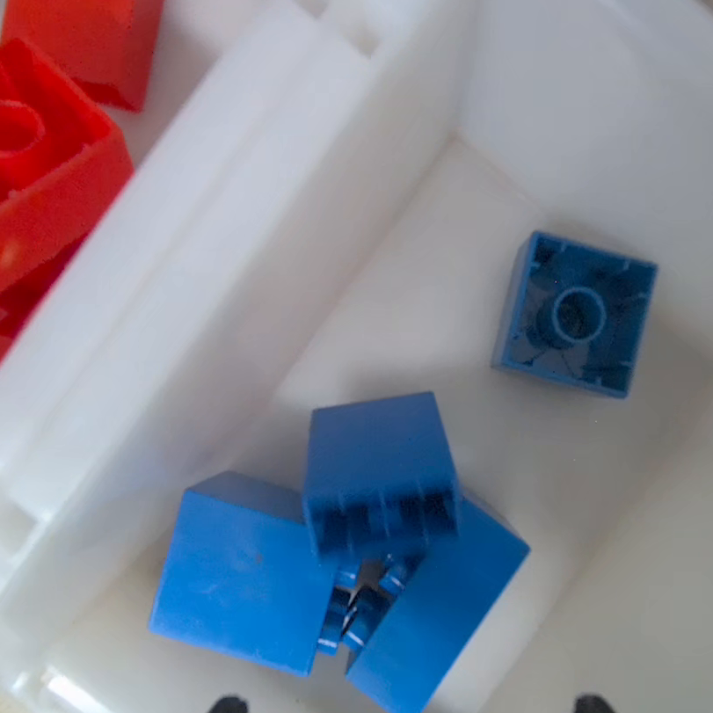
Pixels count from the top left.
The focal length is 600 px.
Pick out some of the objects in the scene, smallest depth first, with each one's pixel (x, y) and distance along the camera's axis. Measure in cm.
- blue toy brick: [381, 480]; 12.5 cm
- blue toy brick: [243, 578]; 13.5 cm
- blue toy brick: [575, 314]; 15.5 cm

